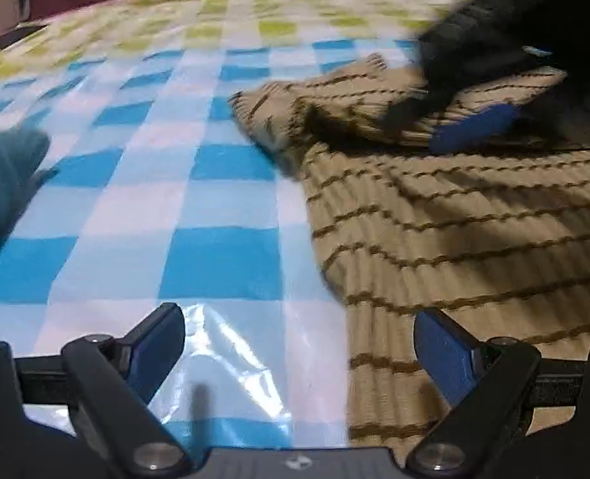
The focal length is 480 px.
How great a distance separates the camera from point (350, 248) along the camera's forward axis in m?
0.22

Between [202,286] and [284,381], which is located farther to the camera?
[202,286]

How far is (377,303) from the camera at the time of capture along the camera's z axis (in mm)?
198

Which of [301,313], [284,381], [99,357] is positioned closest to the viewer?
[99,357]

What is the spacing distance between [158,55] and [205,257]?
0.46m

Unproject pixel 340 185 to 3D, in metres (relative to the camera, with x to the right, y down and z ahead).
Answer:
(0.024, -0.028, 0.252)

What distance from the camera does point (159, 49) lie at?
0.62m

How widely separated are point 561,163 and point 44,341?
1.071ft

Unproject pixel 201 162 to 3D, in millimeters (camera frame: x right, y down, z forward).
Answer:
(-64, -52, 322)

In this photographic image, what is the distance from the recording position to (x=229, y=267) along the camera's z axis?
228mm

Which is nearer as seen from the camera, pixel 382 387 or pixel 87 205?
pixel 382 387

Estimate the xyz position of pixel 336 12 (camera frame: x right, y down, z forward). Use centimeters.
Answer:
(7.2, -39.0, 76.6)

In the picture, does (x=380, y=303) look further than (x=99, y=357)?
Yes

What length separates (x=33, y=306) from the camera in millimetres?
207

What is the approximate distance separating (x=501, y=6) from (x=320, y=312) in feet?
0.47

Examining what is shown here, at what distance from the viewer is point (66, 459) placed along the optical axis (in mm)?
57

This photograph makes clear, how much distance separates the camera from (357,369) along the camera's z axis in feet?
0.58

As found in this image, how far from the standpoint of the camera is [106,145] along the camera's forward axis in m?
0.36

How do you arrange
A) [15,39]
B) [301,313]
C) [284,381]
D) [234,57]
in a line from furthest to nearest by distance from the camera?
[15,39], [234,57], [301,313], [284,381]

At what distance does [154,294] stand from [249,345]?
0.169ft

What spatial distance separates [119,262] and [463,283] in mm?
167

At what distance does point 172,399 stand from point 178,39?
61.7 centimetres

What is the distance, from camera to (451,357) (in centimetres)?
11.1
